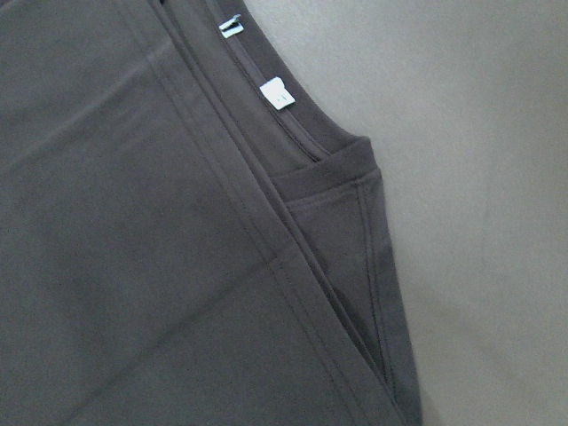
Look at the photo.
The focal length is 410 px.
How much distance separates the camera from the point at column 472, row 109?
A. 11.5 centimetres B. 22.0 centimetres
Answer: B
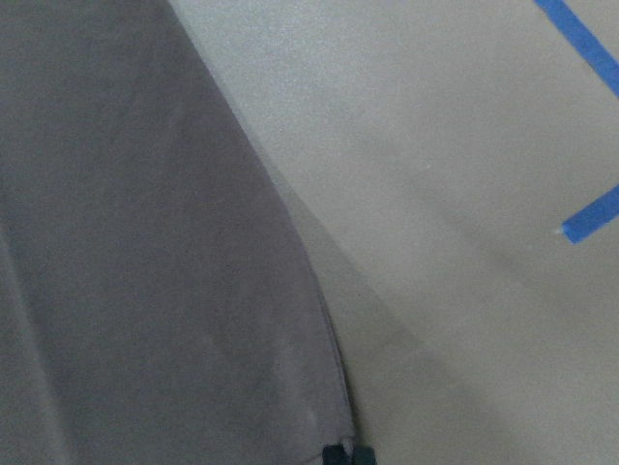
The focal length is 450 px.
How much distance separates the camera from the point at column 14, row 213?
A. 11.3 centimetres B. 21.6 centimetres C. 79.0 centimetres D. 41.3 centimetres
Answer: B
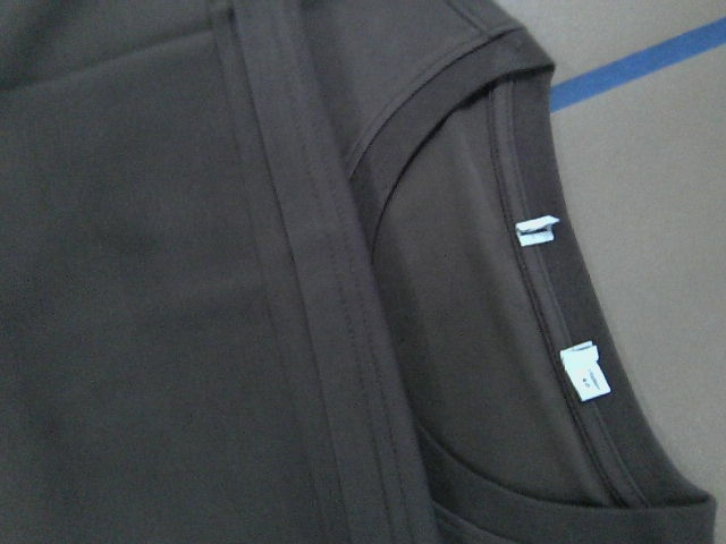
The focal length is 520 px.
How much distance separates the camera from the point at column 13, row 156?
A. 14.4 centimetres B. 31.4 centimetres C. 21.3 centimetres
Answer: C
